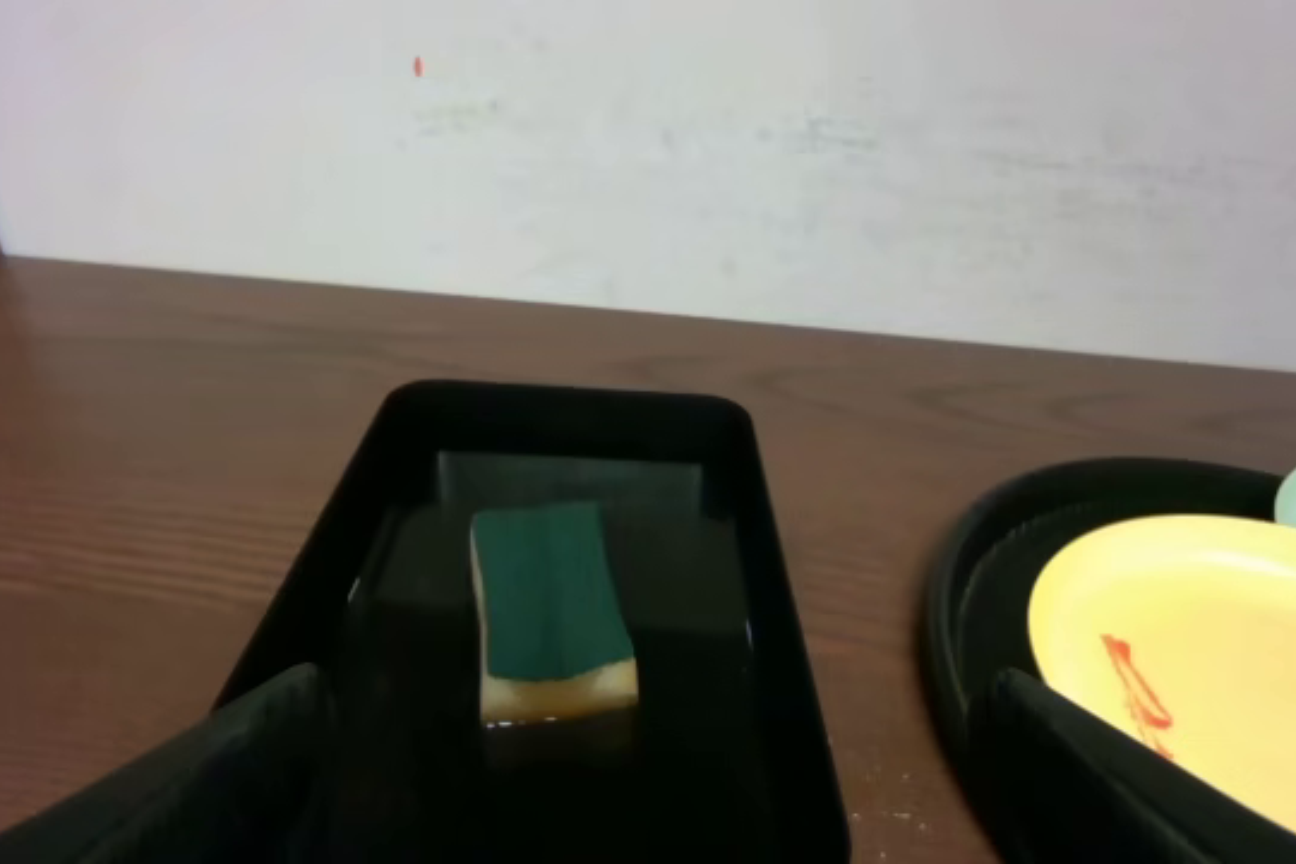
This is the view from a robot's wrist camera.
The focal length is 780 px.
Is the measured width of the sponge above 2.8 cm? (Y/N)

Y

which way does the sponge need to move to get to the yellow plate at (1222, 627)? left or right?

Right

